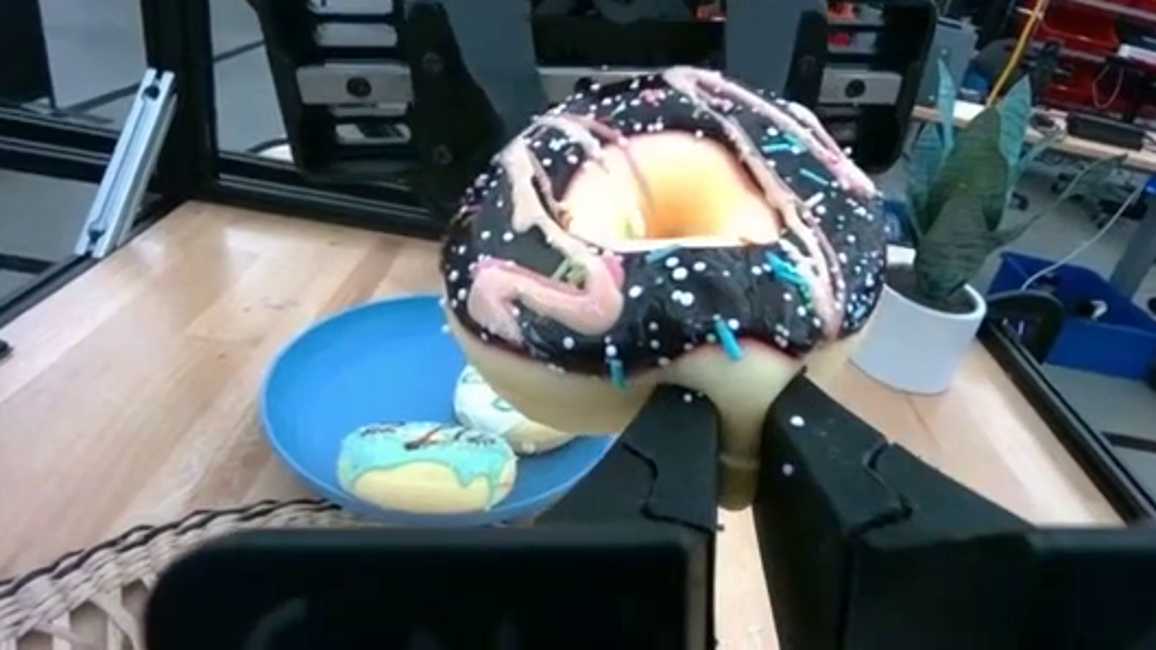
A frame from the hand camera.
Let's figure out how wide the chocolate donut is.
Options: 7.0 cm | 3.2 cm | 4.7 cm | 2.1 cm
7.0 cm
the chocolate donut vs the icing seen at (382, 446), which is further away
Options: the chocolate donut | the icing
the icing
